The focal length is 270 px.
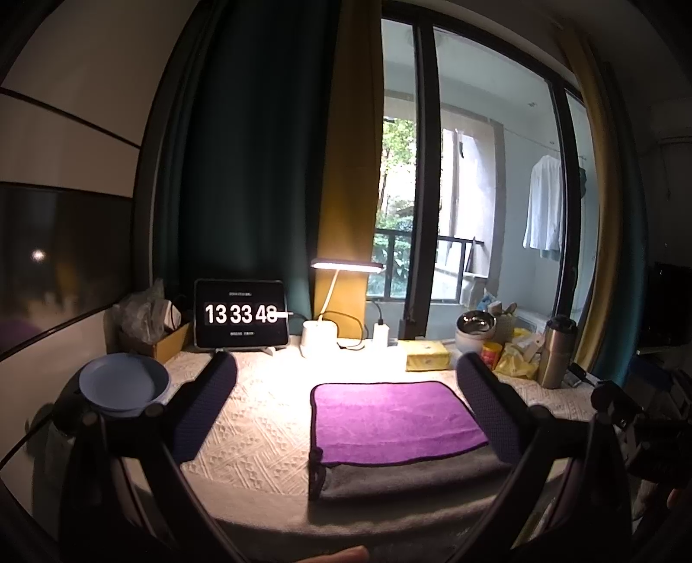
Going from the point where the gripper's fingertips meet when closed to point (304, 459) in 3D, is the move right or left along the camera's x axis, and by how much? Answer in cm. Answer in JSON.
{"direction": "left", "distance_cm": 5.5}

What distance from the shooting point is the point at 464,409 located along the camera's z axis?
43.4 cm

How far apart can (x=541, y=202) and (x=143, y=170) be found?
2.377 metres

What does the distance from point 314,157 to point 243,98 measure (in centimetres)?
27.7

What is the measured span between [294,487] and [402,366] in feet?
1.421

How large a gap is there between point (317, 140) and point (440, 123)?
1.578 ft

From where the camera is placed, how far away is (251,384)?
1.598 ft

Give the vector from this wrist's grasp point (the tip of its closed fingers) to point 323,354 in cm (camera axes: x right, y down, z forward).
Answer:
(-5.2, 15.9, 53.3)

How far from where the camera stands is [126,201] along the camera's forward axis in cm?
43.9

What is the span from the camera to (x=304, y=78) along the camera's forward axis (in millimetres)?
547

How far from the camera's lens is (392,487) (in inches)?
9.52

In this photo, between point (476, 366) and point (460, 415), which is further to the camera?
point (460, 415)

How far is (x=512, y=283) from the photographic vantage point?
7.482ft

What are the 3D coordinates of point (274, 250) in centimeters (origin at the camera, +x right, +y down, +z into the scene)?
(-18.5, -7.7, 69.1)

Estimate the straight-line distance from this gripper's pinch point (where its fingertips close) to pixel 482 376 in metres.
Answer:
0.069

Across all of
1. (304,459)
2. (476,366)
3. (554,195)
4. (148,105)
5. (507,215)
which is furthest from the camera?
(507,215)

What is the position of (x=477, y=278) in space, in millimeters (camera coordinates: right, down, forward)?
(1298, -7, 2352)

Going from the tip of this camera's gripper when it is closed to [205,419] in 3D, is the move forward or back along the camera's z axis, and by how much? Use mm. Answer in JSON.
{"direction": "back", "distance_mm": 55}

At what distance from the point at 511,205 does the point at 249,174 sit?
8.109ft

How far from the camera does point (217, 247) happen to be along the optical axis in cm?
66.3

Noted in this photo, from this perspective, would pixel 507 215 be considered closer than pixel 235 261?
No

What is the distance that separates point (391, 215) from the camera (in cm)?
238.7

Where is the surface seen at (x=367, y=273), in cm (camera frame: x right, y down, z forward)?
(6.1, -1.5, 68.8)

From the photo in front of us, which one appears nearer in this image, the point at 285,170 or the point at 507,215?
the point at 285,170

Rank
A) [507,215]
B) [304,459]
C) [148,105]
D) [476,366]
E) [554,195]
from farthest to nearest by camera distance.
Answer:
[507,215] > [554,195] > [148,105] > [304,459] > [476,366]

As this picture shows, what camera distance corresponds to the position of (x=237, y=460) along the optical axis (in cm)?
28.1

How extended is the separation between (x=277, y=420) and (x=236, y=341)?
11.25 inches
